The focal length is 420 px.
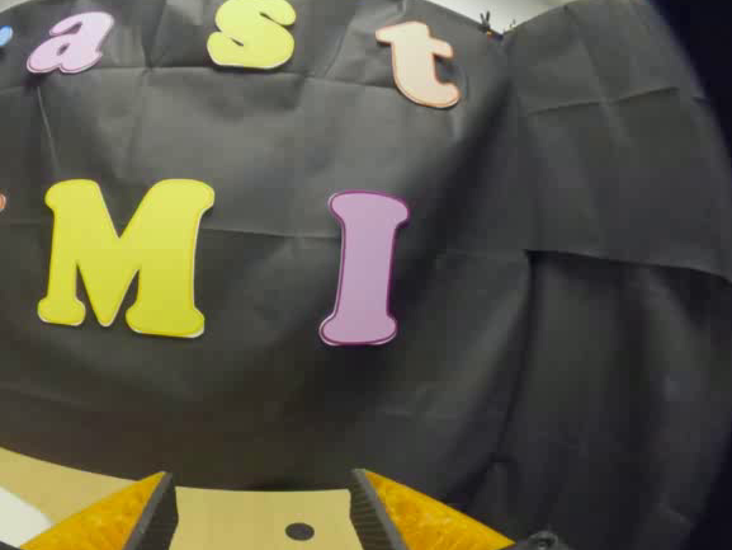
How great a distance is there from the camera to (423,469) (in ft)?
2.88

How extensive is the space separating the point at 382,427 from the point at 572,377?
48.5 centimetres

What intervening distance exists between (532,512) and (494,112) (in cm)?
114.1

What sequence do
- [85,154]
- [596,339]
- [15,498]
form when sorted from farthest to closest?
1. [596,339]
2. [85,154]
3. [15,498]

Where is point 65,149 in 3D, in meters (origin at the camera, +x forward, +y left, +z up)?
(0.655, 0.576, 0.326)

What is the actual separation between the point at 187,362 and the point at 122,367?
0.13 metres

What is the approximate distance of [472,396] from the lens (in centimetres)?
91.6

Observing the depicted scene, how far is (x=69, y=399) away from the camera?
62.3 cm

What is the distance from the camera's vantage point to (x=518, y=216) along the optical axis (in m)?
1.00

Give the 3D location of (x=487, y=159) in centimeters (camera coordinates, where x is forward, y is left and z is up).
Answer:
(97.1, -31.2, 32.5)

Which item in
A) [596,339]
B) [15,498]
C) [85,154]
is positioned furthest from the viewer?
[596,339]

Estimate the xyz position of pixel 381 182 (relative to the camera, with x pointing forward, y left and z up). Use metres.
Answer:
(0.822, -0.038, 0.211)

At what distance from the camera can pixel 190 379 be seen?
693 millimetres

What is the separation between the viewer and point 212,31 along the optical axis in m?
0.74

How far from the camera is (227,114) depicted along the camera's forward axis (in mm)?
747

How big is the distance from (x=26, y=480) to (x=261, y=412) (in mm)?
530

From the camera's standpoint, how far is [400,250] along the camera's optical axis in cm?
82.3

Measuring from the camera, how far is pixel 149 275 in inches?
26.72

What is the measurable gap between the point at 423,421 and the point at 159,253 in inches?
26.71

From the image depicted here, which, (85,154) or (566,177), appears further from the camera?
(566,177)

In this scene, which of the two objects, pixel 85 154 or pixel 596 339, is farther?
pixel 596 339

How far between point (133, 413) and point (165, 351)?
0.533 ft
